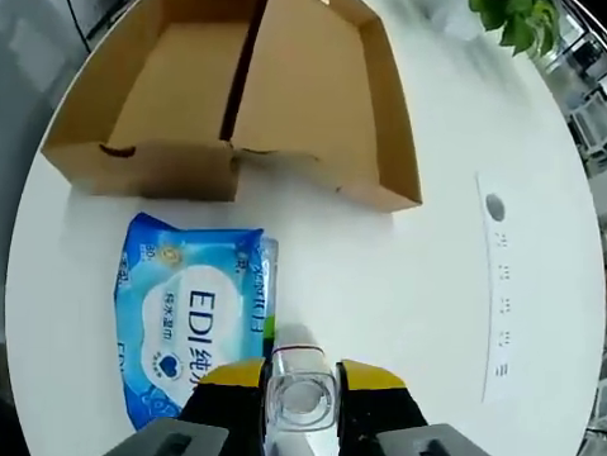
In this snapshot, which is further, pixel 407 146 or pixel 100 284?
pixel 407 146

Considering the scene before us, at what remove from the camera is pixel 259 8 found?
0.898 feet

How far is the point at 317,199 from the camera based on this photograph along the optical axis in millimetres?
243

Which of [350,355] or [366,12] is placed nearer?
[350,355]

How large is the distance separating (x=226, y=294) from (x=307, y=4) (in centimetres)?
32.7

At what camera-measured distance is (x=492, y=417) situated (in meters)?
0.217

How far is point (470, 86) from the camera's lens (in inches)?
14.36

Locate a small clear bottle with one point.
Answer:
(302, 381)

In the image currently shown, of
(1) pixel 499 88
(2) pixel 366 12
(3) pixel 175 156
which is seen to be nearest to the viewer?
(3) pixel 175 156

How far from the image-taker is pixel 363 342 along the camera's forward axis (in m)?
0.217

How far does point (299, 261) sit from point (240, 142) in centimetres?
11.6

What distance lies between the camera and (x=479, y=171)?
30.4cm

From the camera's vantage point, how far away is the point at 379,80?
0.271 meters

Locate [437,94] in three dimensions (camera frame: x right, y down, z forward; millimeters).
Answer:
(201, -201, 330)

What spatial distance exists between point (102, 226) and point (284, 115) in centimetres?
19.0

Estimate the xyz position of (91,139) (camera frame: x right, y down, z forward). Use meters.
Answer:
(-0.197, -0.084, 0.184)

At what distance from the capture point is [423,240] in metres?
0.256

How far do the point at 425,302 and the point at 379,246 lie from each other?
0.243ft
